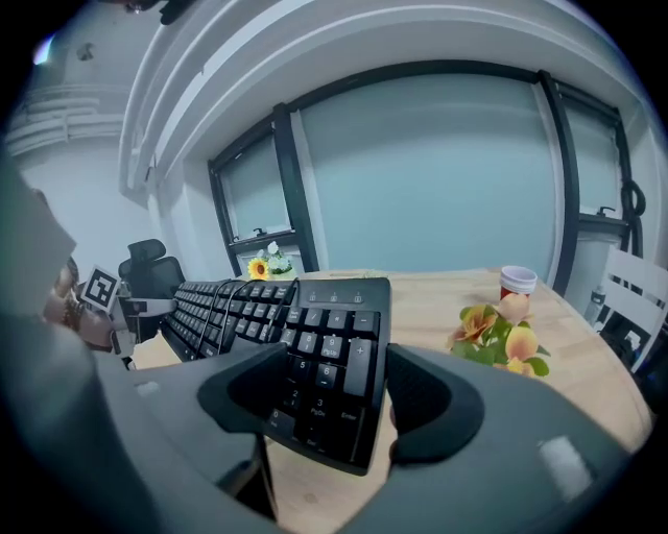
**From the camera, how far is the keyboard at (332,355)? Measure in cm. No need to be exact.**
Approx. 10 centimetres.

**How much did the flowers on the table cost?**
I can't tell what they cost from a photo.

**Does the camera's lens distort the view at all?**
Yes, it looks like a fisheye view, with straight lines bending into curves and dark corners around the image.

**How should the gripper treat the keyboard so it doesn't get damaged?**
Hold it firmly but without squeezing too hard, and keep its cable from snagging.

